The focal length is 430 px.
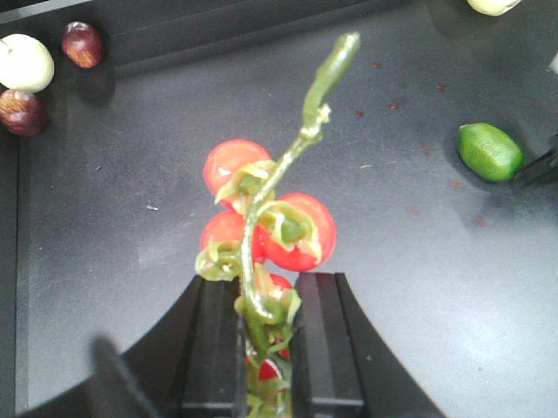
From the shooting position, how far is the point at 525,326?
44.2cm

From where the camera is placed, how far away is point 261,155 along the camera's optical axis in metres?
0.14

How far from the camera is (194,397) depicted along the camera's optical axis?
0.08 meters

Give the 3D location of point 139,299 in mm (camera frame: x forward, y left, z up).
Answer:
(491, 145, -123)

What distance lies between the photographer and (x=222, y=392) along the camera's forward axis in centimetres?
7.8

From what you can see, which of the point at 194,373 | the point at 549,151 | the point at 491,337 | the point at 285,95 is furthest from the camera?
the point at 285,95

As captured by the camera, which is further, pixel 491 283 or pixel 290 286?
pixel 491 283

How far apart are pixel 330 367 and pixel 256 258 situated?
0.04m

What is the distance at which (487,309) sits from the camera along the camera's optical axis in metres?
0.45

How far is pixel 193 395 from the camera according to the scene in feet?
0.25

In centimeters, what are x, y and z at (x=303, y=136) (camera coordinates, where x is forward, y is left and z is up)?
(10.8, -0.9, 1.4)

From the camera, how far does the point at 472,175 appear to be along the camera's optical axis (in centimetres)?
52.5

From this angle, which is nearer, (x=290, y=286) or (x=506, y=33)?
(x=290, y=286)

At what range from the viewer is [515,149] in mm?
493

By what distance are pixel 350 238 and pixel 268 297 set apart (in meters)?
0.41

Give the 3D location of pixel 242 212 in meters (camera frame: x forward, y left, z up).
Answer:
(0.126, 0.007, -0.006)

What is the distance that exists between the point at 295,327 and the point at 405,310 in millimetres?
395

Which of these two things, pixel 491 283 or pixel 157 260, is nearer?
pixel 491 283

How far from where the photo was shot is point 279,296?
0.357ft

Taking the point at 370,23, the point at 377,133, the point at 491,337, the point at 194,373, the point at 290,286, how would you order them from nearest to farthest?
1. the point at 194,373
2. the point at 290,286
3. the point at 491,337
4. the point at 377,133
5. the point at 370,23

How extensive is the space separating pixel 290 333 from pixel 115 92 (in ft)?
2.01

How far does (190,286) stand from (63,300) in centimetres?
45.4

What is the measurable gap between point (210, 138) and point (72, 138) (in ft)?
0.65
